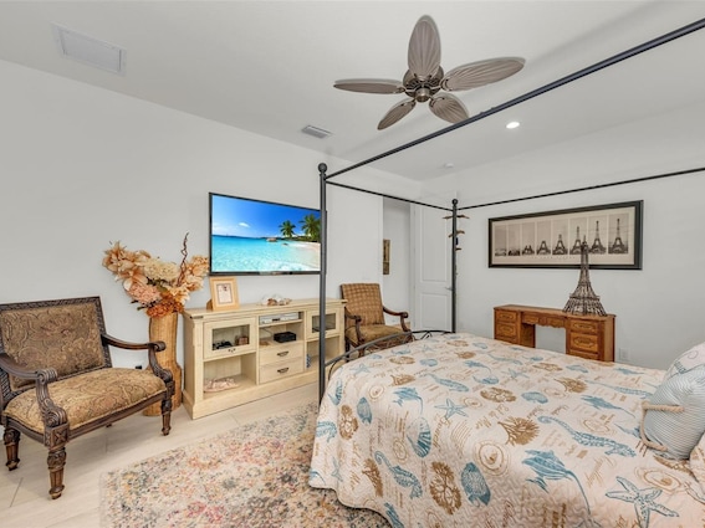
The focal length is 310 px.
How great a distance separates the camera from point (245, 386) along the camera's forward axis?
2939 mm

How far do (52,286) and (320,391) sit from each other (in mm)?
2223

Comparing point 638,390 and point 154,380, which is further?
point 154,380

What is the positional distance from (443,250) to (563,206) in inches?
66.8

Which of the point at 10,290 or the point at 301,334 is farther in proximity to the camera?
the point at 301,334

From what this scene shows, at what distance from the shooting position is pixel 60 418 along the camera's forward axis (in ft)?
5.66

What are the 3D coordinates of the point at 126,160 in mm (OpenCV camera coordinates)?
(-1935, -887, 2749)

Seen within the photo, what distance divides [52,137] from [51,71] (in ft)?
1.59

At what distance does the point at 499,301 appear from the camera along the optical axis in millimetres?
4104

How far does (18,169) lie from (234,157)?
1.58 metres

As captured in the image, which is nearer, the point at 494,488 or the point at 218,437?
the point at 494,488

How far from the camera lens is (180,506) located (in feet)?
5.37

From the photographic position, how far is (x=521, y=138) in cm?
343

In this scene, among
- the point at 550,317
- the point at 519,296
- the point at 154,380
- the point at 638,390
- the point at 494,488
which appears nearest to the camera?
the point at 494,488

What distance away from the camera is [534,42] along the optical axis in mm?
1942

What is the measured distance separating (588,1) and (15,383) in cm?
403

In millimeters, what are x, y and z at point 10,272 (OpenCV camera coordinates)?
(-2462, 63, 2349)

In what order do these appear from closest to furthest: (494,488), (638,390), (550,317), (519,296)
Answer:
(494,488)
(638,390)
(550,317)
(519,296)

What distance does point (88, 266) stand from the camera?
261cm

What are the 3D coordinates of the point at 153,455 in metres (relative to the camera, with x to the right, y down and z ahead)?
(-1.30, 1.26, 2.09)

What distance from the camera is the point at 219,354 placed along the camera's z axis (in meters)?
2.79

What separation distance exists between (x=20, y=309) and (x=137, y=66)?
1872 mm

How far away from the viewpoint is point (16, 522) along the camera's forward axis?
1.58 m
